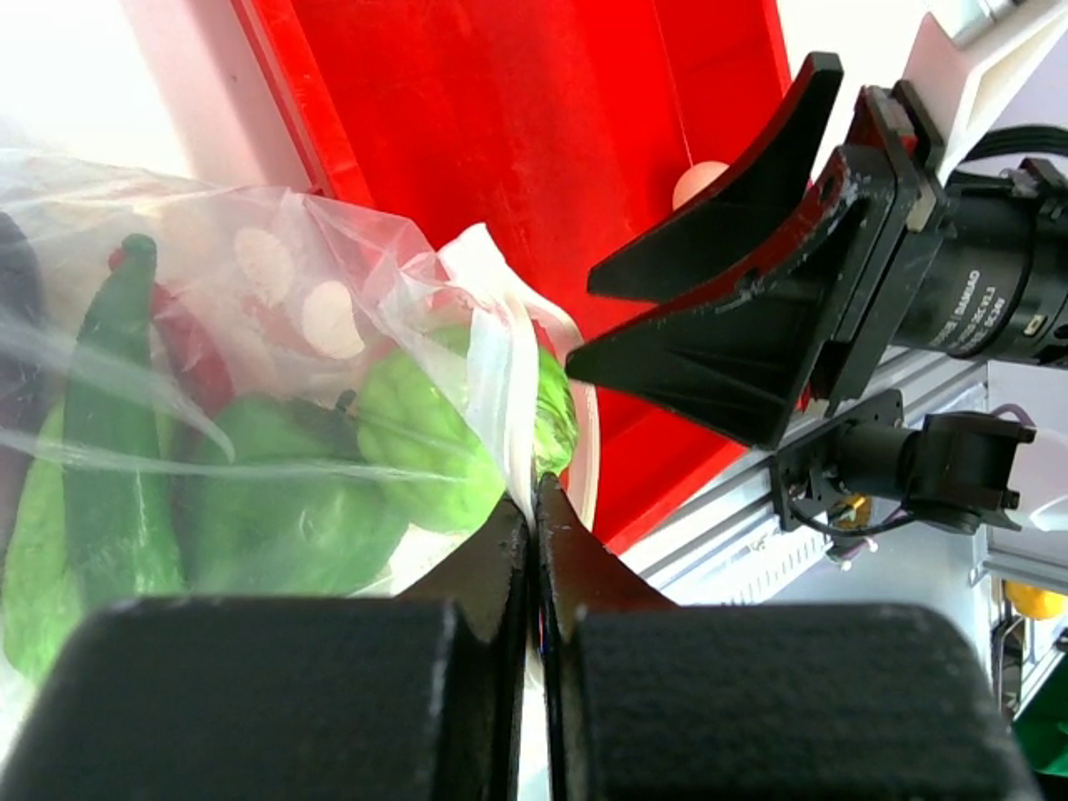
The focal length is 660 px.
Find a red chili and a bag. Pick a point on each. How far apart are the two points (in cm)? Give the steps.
Red chili: pixel (197, 362), depth ≈ 25.5 cm
Bag: pixel (264, 396), depth ≈ 26.0 cm
Difference across the image ≈ 2.8 cm
Depth difference = 26.0 - 25.5 = 0.5 cm
Straight-line distance = sqrt(difference across the image^2 + depth difference^2) = sqrt(2.8^2 + 0.5^2) = 2.8 cm
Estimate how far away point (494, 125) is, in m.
0.357
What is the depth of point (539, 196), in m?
0.377
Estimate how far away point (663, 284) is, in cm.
26.4
